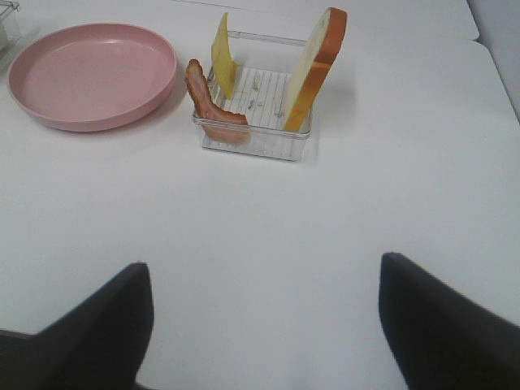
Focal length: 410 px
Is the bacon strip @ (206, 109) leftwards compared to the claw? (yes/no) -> yes
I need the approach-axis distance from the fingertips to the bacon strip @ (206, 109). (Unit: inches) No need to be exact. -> 14 inches
